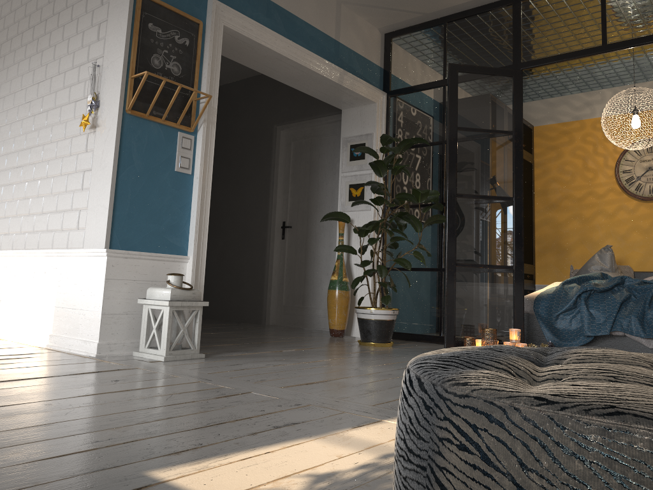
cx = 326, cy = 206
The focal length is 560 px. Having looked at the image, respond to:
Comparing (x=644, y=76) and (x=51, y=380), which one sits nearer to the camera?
(x=51, y=380)

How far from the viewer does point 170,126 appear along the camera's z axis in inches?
141

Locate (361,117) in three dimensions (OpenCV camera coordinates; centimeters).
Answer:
(35, -88, 554)

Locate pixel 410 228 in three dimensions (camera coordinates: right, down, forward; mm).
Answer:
(774, 206, 5205)

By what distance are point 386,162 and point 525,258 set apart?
2.89 m

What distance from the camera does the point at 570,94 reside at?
706 cm

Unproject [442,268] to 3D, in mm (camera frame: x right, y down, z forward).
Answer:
(1018, 541, 4937)

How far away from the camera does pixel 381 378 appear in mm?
2788

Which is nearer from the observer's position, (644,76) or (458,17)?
(458,17)

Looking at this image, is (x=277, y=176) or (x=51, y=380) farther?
(x=277, y=176)

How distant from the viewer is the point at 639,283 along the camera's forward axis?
181 inches

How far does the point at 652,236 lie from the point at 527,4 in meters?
3.20

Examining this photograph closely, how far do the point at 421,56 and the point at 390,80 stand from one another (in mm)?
385

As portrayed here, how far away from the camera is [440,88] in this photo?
5214 millimetres

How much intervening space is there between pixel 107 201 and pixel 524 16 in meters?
3.69

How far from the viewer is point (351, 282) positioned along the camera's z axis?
210 inches

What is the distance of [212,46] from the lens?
383cm

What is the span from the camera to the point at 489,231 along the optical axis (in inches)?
178

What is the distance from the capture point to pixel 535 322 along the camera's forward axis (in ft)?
16.0

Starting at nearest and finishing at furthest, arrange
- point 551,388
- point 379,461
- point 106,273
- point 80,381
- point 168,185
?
point 551,388 < point 379,461 < point 80,381 < point 106,273 < point 168,185

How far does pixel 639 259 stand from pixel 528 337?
2.37m

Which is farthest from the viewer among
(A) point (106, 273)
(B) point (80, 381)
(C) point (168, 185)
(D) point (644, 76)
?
(D) point (644, 76)

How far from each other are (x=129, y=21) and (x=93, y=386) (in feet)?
7.08
